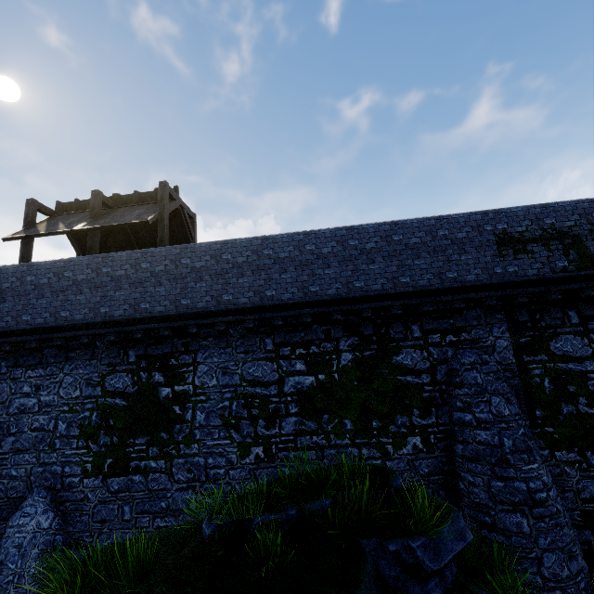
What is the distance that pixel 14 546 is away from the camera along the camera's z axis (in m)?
8.83

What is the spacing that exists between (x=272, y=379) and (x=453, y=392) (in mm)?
5766

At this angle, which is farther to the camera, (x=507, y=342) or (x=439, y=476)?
(x=507, y=342)

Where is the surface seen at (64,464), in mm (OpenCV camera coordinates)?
(-7926, 5711, 10125)

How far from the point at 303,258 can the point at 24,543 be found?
12.2m

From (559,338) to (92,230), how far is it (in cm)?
1682

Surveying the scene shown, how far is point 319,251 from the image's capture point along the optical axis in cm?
1031

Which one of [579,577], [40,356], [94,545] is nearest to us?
[579,577]

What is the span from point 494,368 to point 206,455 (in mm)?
9480

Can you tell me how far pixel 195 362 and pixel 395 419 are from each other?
6980mm

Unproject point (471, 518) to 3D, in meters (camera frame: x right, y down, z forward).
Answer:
(4.70, 5.97, 8.02)

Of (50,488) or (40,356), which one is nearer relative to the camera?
(50,488)

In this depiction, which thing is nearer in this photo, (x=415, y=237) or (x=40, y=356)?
(x=415, y=237)

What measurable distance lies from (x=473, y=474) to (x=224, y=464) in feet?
24.3

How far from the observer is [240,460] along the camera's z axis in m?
9.64

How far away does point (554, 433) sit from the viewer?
899cm

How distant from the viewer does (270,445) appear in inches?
380

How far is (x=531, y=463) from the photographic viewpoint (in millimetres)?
7809

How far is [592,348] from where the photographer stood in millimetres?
9375

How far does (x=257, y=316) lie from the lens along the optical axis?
10.1 meters

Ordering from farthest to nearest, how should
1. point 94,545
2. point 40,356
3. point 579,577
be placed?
1. point 40,356
2. point 94,545
3. point 579,577

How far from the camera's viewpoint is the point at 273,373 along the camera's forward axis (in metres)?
10.1

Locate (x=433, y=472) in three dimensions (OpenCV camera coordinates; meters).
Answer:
(4.18, 5.37, 9.07)
